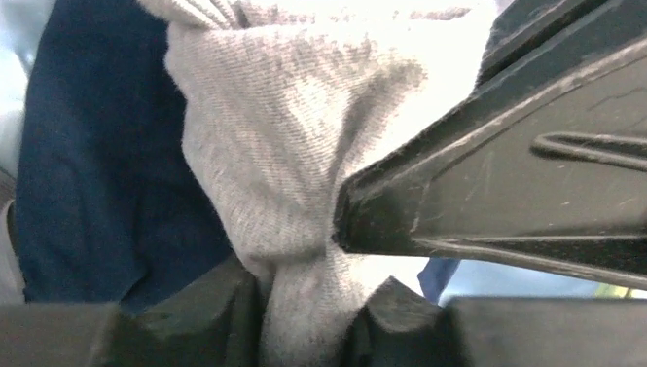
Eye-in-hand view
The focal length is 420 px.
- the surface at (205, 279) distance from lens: 10 cm
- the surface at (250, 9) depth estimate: 7 cm
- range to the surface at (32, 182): 16 cm
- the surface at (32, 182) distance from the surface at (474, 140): 17 cm
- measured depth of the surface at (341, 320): 9 cm
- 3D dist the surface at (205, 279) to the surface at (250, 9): 6 cm
